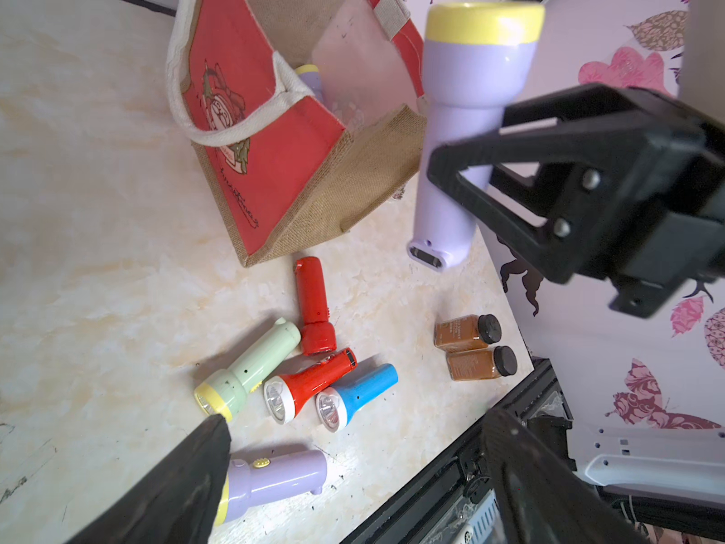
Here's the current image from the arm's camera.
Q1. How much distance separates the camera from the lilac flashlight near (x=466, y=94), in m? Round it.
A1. 0.13 meters

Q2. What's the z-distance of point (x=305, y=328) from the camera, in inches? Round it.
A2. 15 inches

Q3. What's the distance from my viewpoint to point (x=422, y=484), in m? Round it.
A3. 0.45 meters

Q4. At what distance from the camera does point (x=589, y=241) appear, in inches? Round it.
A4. 5 inches

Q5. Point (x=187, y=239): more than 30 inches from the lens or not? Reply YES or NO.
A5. NO

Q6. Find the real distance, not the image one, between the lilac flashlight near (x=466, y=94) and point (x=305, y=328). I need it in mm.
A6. 311 millimeters

